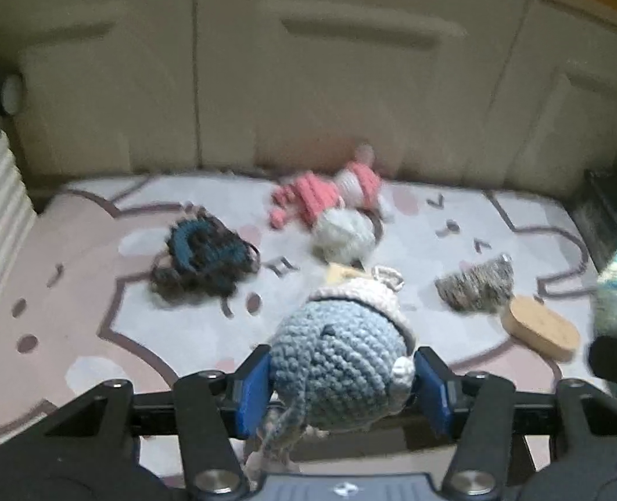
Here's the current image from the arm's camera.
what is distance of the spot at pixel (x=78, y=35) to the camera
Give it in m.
0.377 metres
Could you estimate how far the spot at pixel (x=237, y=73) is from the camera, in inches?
17.2 inches
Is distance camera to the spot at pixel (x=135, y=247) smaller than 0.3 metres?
No
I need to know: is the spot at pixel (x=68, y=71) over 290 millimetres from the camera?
Yes
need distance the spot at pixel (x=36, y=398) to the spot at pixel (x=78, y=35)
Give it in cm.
36.4 centimetres
